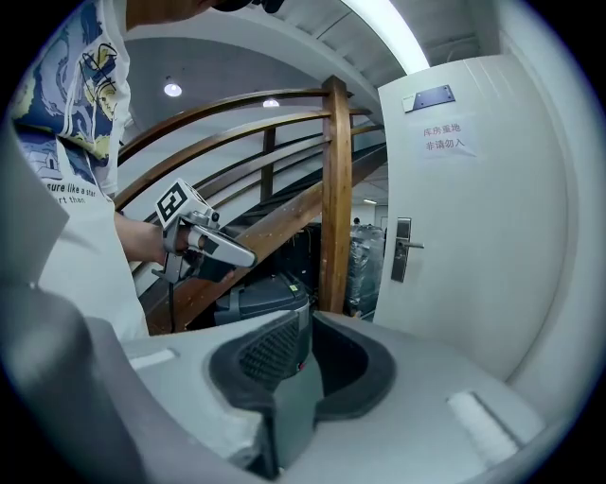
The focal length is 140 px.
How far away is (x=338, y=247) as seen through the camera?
947 millimetres

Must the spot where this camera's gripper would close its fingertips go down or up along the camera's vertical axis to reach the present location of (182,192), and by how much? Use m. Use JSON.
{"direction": "up", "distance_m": 0.127}

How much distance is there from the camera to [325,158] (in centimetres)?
94.9

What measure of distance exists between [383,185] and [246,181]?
3.719 meters

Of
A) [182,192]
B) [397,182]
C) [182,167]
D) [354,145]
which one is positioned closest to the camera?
[182,192]

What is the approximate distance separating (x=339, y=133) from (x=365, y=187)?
3410 millimetres

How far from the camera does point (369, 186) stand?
3837 millimetres

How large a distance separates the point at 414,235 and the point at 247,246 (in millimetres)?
857

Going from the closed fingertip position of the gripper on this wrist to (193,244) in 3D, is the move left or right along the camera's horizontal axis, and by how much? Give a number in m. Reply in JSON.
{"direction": "left", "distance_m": 0.159}

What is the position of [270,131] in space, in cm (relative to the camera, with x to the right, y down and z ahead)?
(-53.4, -175.0, 193.1)

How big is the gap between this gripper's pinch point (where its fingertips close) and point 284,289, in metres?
0.756

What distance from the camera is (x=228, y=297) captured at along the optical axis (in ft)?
2.219

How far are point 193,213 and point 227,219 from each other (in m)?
1.902

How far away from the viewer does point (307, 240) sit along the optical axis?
58.08 inches

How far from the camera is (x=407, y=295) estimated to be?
61.8cm

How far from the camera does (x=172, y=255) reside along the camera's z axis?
7.16 inches

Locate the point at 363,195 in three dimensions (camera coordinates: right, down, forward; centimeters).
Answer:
(167.3, -129.5, 376.0)

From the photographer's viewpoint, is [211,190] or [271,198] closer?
[211,190]

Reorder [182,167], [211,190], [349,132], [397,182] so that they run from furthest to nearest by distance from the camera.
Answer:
[182,167], [349,132], [397,182], [211,190]

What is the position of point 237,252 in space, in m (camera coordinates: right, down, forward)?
(-0.095, 0.017, 0.192)

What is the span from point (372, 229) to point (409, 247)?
3.082 feet

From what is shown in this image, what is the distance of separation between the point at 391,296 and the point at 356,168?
1124 millimetres

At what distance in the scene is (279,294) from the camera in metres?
0.770

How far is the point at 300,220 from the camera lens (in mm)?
924

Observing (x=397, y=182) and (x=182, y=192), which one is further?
(x=397, y=182)

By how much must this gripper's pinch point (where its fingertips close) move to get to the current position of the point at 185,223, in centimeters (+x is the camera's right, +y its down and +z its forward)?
(-17.7, -8.0, 7.7)

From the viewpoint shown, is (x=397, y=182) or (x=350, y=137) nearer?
(x=397, y=182)
